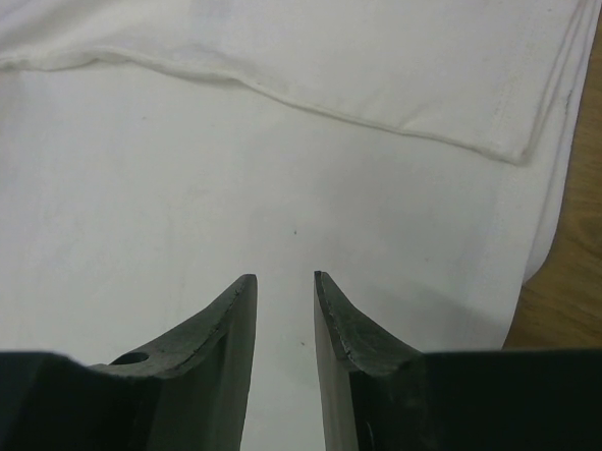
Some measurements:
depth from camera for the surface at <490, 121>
Around 19.5 centimetres.
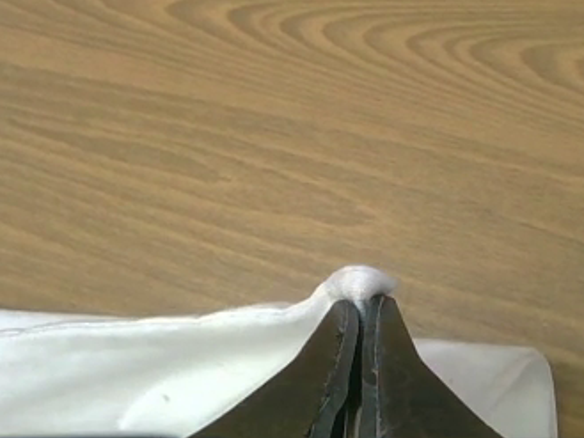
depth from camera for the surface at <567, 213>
Around 22.7 centimetres.
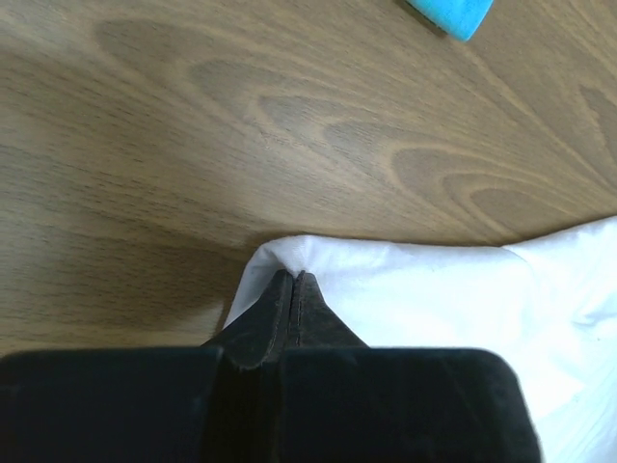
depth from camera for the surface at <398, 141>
Around 15.8 centimetres.
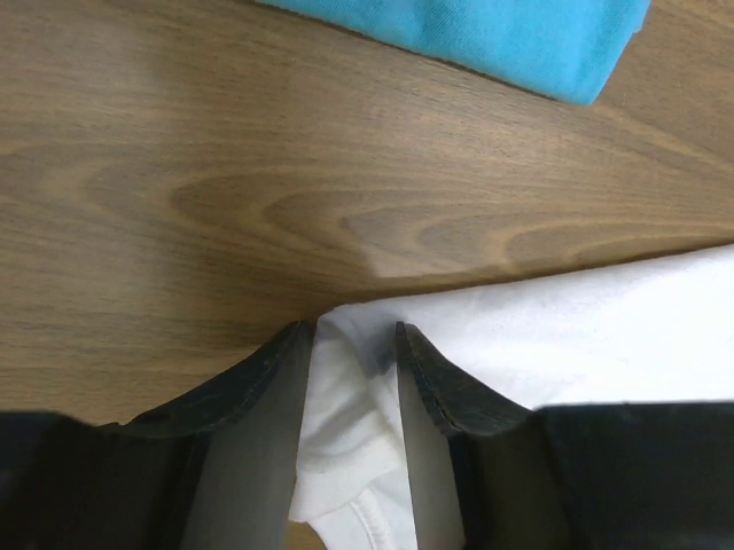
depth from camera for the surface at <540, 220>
Around 16.3 centimetres.
